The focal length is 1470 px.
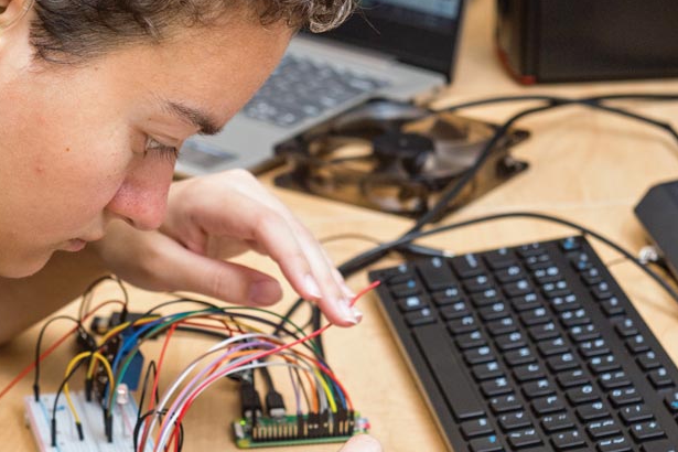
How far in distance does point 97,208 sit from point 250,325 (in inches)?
8.8

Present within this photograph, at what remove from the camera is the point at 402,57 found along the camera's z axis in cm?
144

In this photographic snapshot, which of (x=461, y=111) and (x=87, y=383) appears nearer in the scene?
(x=87, y=383)

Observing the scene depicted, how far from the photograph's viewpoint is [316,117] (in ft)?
4.40

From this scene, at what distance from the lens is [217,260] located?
40.9 inches

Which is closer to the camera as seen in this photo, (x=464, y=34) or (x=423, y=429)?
(x=423, y=429)

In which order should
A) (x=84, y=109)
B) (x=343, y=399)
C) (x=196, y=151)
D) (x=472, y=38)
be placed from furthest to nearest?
(x=472, y=38)
(x=196, y=151)
(x=343, y=399)
(x=84, y=109)

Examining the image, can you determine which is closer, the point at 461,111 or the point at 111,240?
the point at 111,240

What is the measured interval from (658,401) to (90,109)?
397 millimetres

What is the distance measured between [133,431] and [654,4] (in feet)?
2.37

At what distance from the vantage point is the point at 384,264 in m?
1.14

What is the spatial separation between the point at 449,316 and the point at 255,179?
19cm

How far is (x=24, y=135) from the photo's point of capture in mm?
792

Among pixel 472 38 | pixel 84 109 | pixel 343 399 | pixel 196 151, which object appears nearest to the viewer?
pixel 84 109

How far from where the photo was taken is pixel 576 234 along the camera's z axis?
1158 mm

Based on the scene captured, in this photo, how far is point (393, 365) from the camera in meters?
1.01

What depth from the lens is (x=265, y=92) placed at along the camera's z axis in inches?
54.4

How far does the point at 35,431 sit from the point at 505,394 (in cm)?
30

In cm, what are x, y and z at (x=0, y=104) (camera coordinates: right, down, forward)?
(-18, -7, 78)

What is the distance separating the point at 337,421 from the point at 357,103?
49cm

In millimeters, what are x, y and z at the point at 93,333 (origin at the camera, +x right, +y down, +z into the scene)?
(-172, 75, 1015)

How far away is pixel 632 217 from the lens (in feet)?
3.89

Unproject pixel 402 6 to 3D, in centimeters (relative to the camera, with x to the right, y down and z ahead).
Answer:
(6, -21, 143)
